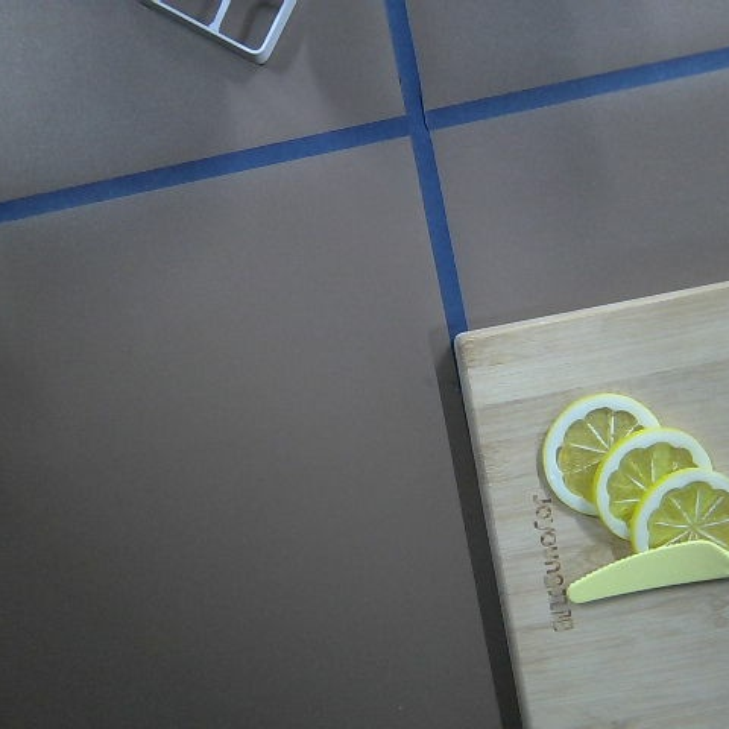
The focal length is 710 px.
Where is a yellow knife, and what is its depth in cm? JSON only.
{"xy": [684, 562], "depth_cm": 33.4}
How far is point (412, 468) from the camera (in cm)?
35.4
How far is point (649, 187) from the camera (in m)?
0.345
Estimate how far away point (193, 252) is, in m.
0.350
